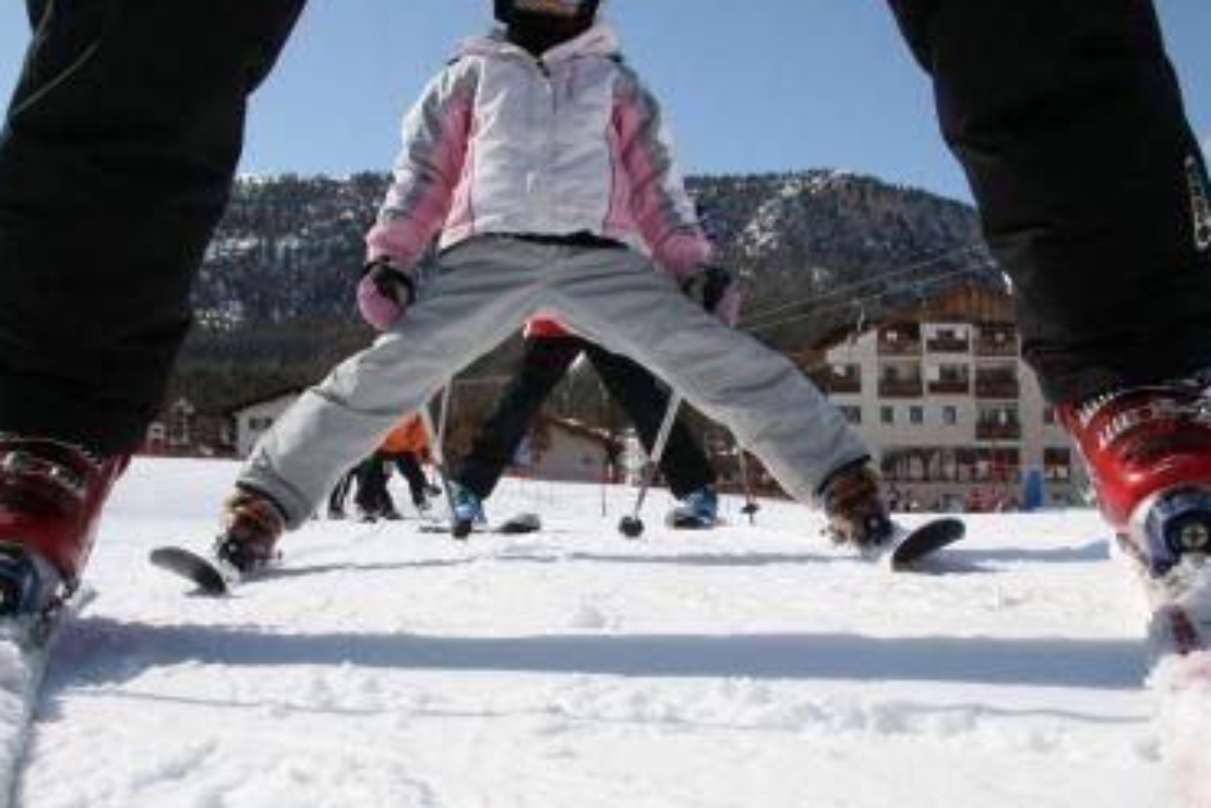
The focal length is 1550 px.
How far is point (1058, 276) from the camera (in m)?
1.43
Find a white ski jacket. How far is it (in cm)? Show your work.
Pixel: (538, 155)
Edge pixels: (400, 148), (675, 165)
Apparent span = sqrt((675 - 400)**2 + (165 - 148)**2) = 276 px
Physical span ~ 56.7 cm
Depth = focal length * physical span / apparent span = 1550 * 56.7 / 276 = 318.4 cm
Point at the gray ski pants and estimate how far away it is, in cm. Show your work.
Pixel: (587, 309)
Edge pixels: (260, 439), (810, 381)
Apparent span = sqrt((810 - 260)**2 + (439 - 381)**2) = 553 px
Physical span ~ 100.4 cm
Depth = focal length * physical span / apparent span = 1550 * 100.4 / 553 = 281.4 cm
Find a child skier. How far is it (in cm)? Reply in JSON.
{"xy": [544, 243], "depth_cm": 298.7}
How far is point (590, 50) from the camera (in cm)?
327.3
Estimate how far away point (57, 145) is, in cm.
151.0
